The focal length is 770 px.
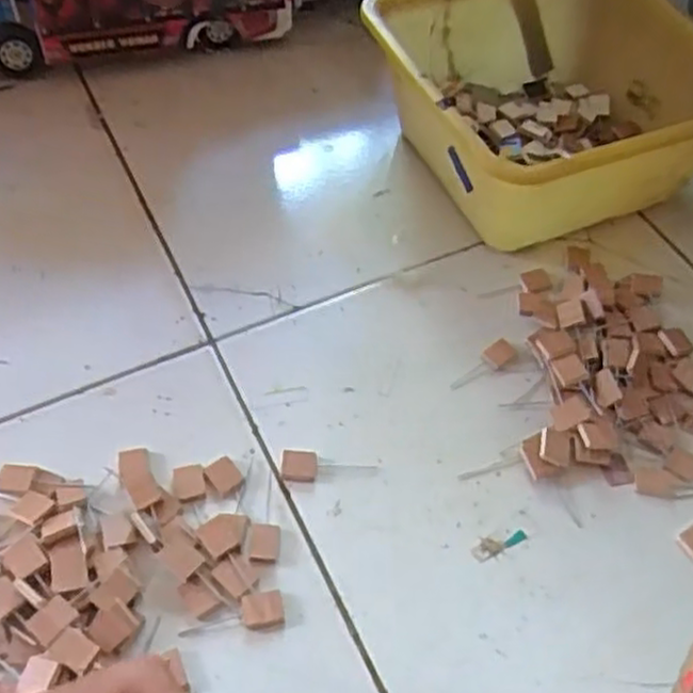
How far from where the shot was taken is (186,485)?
525mm

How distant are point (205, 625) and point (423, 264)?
0.33 meters

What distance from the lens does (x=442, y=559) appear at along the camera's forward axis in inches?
19.60

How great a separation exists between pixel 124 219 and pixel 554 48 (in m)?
0.45

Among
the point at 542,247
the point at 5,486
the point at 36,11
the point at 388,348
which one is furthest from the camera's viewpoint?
the point at 36,11

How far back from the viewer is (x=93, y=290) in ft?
2.09

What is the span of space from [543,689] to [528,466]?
14.5 centimetres

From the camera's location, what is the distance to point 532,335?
595 millimetres

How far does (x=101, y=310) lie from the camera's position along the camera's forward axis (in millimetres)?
624

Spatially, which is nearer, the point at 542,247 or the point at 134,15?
the point at 542,247

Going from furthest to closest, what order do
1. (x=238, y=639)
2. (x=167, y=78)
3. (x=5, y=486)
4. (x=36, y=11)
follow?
(x=167, y=78) > (x=36, y=11) > (x=5, y=486) > (x=238, y=639)

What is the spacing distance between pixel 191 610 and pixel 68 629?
0.07m

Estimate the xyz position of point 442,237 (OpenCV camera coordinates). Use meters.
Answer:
(0.084, -0.094, 0.663)

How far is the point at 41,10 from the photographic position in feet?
2.43

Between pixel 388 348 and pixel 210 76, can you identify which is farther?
pixel 210 76

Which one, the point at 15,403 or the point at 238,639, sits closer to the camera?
the point at 238,639

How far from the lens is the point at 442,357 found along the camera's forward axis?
1.927 feet

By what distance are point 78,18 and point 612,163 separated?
20.27 inches

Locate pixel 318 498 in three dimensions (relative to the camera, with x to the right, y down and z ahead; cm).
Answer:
(-1.9, 10.3, 52.3)

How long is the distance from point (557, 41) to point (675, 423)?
41.6cm

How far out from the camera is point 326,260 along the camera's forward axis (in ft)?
2.13

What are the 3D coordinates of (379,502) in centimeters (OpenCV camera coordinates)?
(2.2, 10.6, 52.1)

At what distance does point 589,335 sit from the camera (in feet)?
1.91
